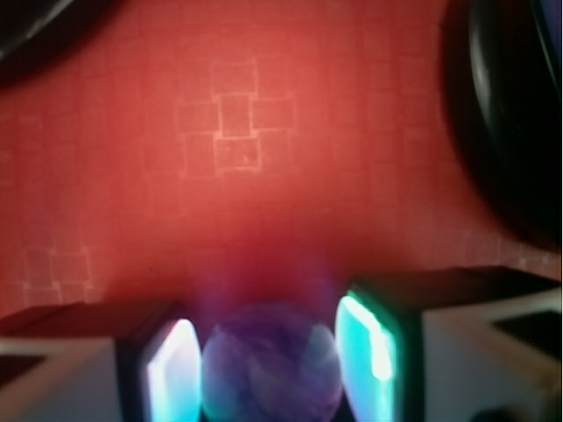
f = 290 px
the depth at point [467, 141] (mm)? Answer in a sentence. The distance from the camera to point [467, 141] is 63 mm.
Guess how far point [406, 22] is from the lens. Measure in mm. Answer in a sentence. Point [406, 22] lies at roughly 64 mm from the camera.
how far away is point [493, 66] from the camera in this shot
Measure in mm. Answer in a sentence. Along the camera's viewing axis, point [493, 66] is 51 mm out.
